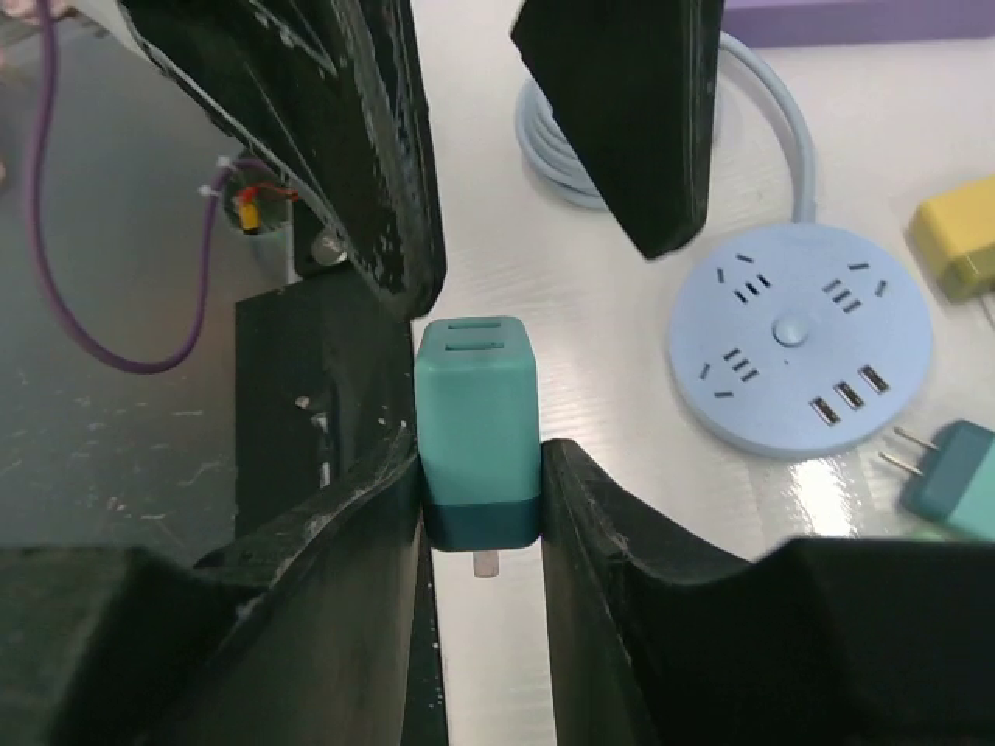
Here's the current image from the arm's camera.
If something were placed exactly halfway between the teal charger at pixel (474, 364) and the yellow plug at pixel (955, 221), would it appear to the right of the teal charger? yes
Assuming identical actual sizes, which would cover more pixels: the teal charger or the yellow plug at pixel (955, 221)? the teal charger
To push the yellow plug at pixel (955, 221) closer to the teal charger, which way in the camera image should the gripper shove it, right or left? left
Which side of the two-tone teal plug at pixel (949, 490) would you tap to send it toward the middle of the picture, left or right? right
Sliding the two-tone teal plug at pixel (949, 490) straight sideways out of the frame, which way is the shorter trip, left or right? right
